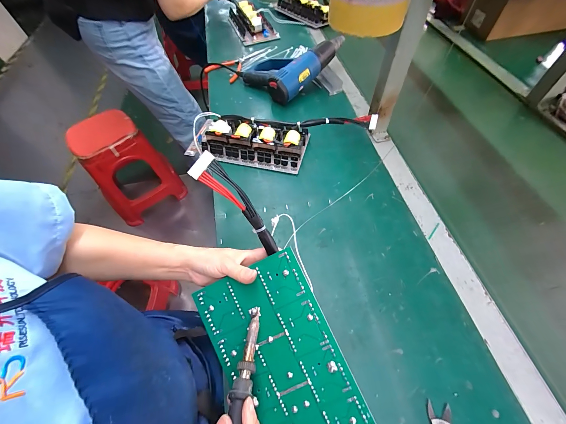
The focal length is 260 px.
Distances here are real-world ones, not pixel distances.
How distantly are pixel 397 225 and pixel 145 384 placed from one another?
1.514ft

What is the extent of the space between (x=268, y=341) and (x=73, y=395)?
0.614ft

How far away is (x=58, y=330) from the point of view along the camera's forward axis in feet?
0.54

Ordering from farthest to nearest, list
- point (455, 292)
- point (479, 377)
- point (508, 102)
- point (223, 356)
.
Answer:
point (508, 102)
point (455, 292)
point (479, 377)
point (223, 356)

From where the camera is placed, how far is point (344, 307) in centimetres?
42.2

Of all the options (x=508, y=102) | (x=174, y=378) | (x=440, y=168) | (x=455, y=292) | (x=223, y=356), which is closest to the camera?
(x=174, y=378)

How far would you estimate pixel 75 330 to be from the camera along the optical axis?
17.1 centimetres

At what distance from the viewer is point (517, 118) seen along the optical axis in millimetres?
666

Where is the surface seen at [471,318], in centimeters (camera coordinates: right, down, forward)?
(29.6, 16.8, 40.1)

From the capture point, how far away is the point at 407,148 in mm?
637

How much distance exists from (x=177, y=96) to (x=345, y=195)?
0.84 meters

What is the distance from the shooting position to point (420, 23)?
0.45 m

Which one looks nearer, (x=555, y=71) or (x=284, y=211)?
(x=284, y=211)

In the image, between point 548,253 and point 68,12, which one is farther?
point 68,12

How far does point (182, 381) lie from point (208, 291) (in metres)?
0.10

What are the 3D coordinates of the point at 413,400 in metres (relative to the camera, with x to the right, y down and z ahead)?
(0.178, 0.257, 0.348)

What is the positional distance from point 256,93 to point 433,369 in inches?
30.40

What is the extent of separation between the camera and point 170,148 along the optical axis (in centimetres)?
175.8

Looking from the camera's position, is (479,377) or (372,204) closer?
(479,377)

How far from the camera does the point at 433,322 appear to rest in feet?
1.32

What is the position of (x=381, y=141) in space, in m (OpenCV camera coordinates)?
(0.242, -0.175, 0.630)

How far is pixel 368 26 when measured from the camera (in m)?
0.41

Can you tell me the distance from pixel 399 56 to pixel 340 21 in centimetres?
14.5
